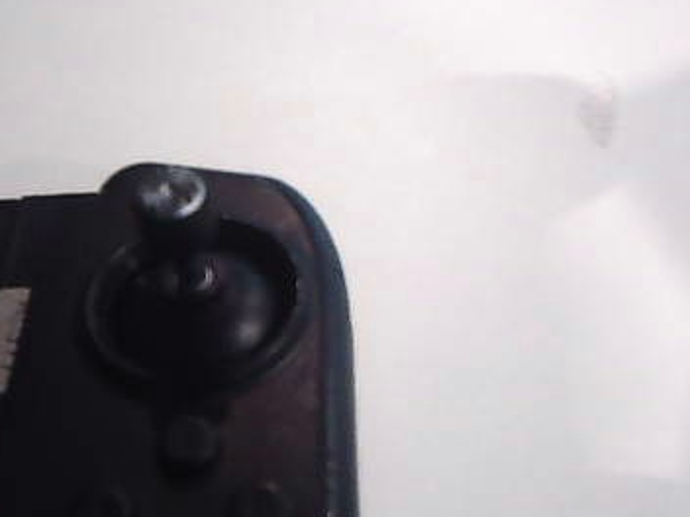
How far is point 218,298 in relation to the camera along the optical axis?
4.40 inches

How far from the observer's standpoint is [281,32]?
0.204 meters

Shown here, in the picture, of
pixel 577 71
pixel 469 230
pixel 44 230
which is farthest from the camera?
pixel 577 71

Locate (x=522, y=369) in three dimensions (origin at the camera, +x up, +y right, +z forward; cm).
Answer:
(-1.9, 3.0, 15.2)

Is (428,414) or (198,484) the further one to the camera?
(428,414)

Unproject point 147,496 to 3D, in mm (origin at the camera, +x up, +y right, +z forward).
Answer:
(-27, -22, 98)

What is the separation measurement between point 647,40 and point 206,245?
125 mm

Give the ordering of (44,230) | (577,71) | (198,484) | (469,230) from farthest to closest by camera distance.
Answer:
(577,71)
(469,230)
(44,230)
(198,484)

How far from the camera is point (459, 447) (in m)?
0.145

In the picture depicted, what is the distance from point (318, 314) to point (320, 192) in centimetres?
6.5

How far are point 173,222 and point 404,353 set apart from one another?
2.45 inches

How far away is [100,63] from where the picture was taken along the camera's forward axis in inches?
7.92

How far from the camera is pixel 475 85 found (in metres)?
0.192

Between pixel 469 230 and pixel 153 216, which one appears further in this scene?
pixel 469 230

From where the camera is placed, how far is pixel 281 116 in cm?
18.9

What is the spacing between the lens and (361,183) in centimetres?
17.8

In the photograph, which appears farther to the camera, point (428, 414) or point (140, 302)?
point (428, 414)

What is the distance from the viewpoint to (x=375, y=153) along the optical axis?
0.597 ft

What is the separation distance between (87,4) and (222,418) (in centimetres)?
14.3

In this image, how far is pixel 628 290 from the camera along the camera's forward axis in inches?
6.33

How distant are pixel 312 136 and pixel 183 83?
0.033 m

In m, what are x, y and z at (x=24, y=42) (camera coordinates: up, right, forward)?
(0.051, -0.075, 0.207)

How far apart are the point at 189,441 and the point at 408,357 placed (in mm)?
61
